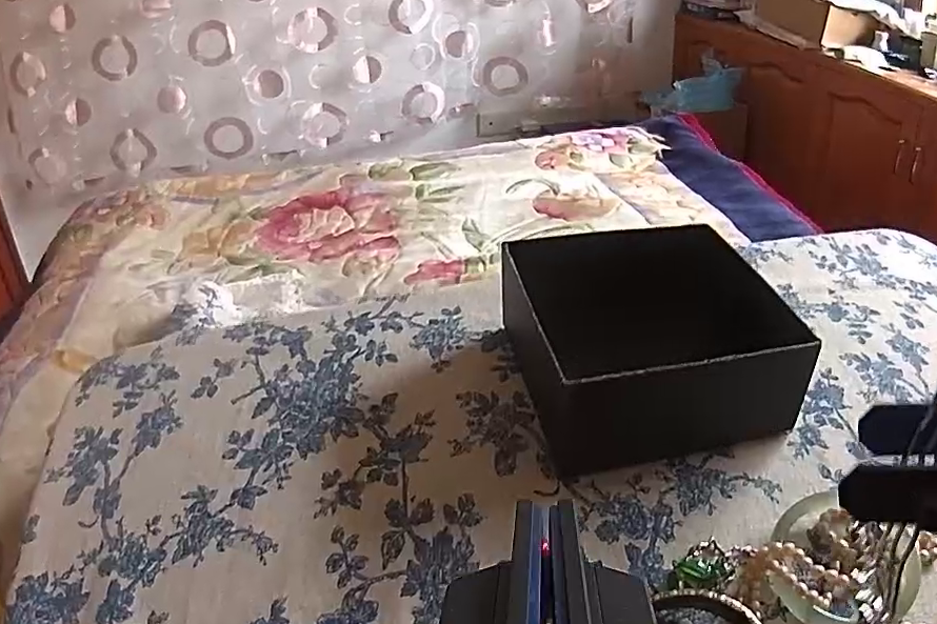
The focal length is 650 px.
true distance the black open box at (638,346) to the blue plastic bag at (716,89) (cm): 177.3
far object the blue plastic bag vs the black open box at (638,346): blue plastic bag
